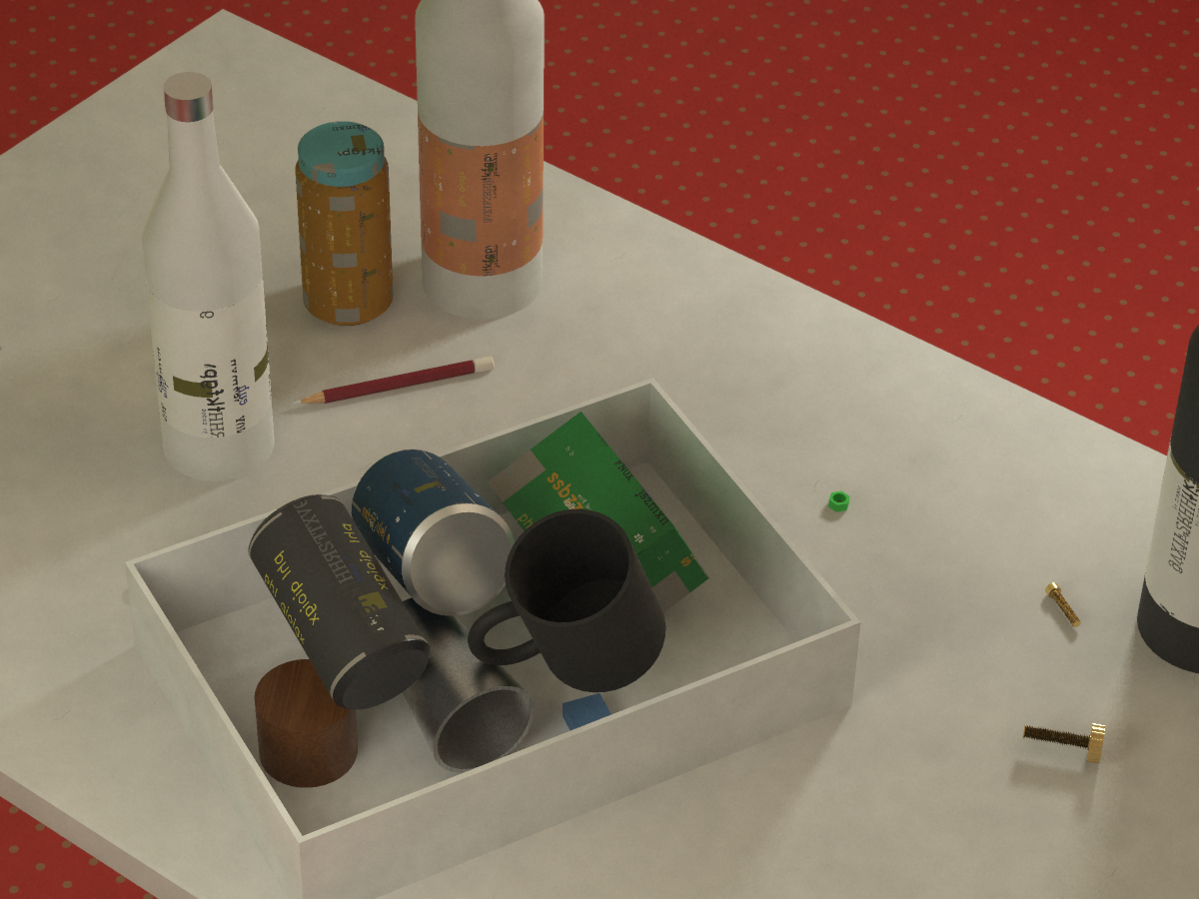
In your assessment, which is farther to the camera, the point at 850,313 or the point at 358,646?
the point at 850,313

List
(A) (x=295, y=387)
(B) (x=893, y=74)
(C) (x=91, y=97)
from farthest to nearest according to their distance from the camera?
(B) (x=893, y=74) > (C) (x=91, y=97) > (A) (x=295, y=387)

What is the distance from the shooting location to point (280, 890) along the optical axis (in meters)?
1.85

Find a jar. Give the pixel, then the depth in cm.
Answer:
[344,223], 216.4 cm

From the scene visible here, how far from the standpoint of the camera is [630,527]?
6.432 ft

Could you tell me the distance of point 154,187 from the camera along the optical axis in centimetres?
235.1

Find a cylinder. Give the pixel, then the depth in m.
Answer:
(303, 727), 1.873 m

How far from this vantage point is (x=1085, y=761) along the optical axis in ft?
6.35

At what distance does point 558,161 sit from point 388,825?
171.7 cm

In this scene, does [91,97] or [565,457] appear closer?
[565,457]

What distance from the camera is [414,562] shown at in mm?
1895

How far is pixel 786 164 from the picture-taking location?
3440 millimetres

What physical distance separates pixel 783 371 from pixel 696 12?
1521mm

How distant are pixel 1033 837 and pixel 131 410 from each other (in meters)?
0.70

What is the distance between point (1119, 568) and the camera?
2.06 metres

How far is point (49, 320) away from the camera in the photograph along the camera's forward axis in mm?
2234

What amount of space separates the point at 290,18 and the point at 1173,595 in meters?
1.91

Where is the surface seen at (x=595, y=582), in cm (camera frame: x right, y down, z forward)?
(-0.3, 8.3, 193.8)

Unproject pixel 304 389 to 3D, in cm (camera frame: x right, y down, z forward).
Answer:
(-20.7, -4.2, 218.3)
